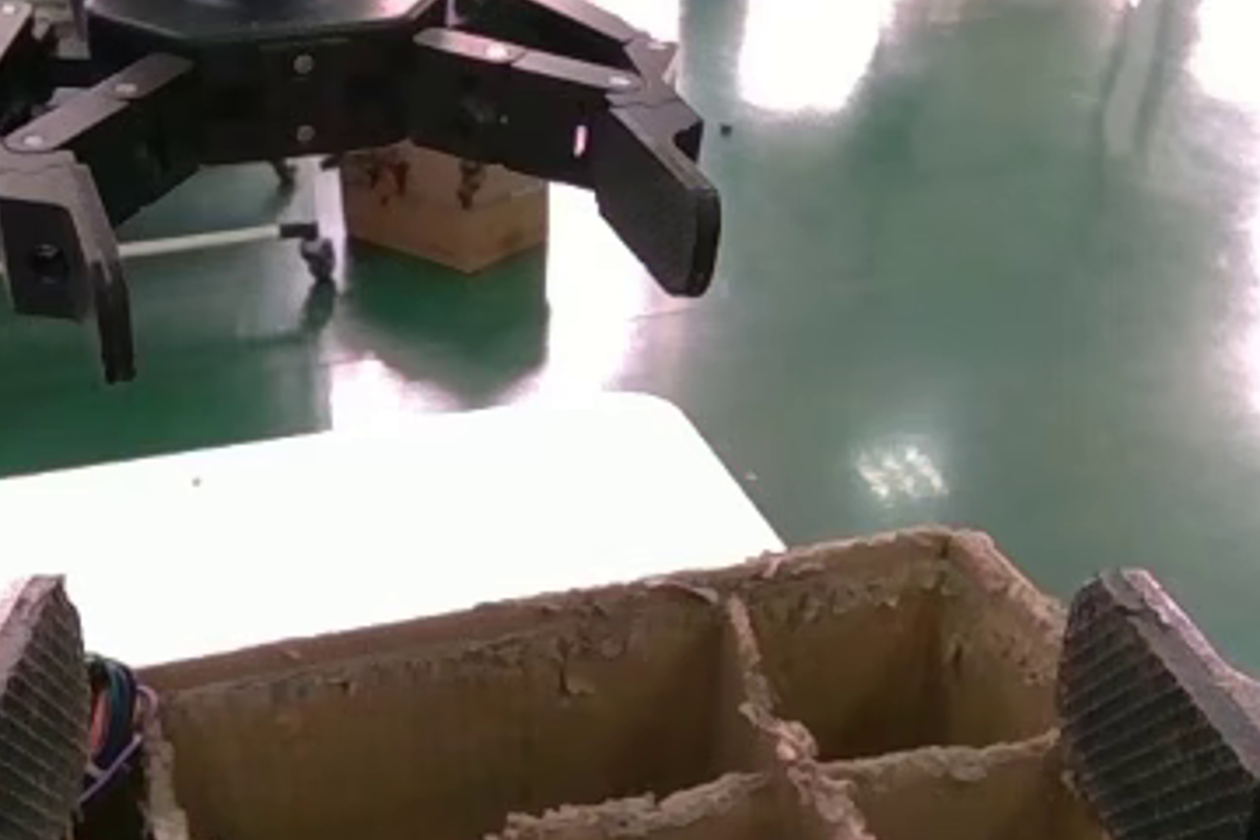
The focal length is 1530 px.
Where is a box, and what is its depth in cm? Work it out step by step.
Location: (439, 208)
Endpoints: (345, 186), (545, 236)
Size in pixels = √((545 - 345)² + (236 - 186)²) = 206 px
Actual size ≈ 46.3 cm
Depth = focal length · actual size / size in pixels = 1530 · 46.3 / 206 = 343.9 cm
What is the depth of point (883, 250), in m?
3.35
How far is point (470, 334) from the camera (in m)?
3.04
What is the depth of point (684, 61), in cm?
448.9
